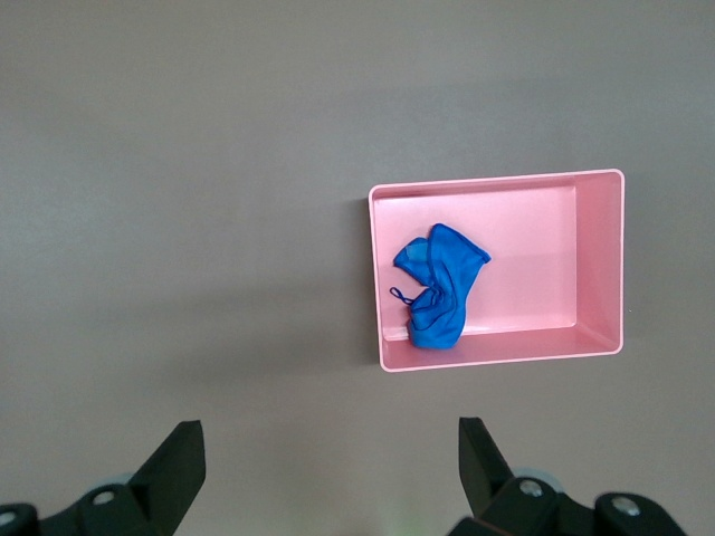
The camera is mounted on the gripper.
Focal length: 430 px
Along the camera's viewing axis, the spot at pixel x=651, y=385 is 67.5 cm out.
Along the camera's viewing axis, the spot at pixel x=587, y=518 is 10.0 cm out.
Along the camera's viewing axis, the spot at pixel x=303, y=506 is 69.9 cm out.
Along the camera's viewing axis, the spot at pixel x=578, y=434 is 68.6 cm out.
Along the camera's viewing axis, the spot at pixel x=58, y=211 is 62.8 cm out.
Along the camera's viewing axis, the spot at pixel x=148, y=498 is 11.3 cm out.
